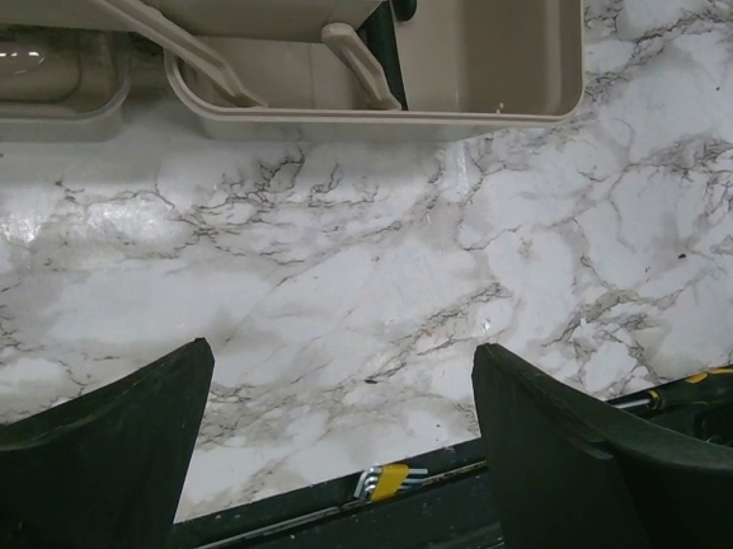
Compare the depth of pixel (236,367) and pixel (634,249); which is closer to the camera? Pixel (236,367), I think.
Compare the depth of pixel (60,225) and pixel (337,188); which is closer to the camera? Pixel (60,225), I think.
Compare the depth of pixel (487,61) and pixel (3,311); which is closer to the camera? Pixel (3,311), I think.
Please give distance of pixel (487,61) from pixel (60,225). My estimate is 0.290 m.
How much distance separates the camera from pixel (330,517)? Somewhere near 0.350 m.
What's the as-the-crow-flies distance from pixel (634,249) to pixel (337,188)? Estimated: 0.272 m.
